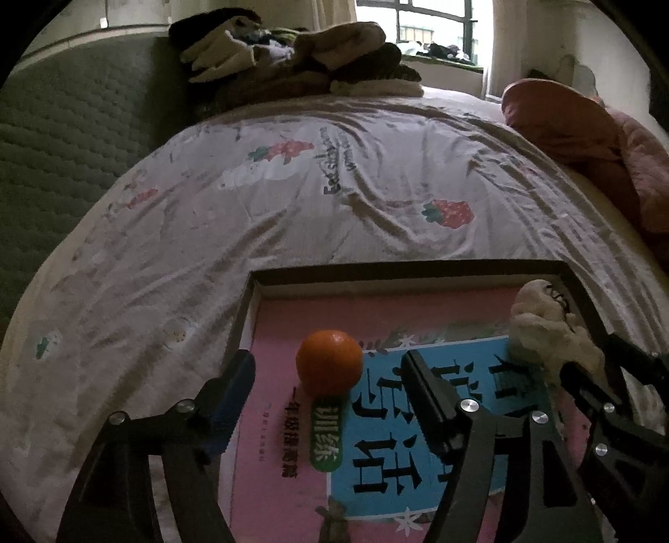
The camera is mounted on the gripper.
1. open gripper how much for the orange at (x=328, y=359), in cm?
Roughly 3.8 cm.
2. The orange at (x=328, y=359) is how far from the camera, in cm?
Roughly 13.5 cm.
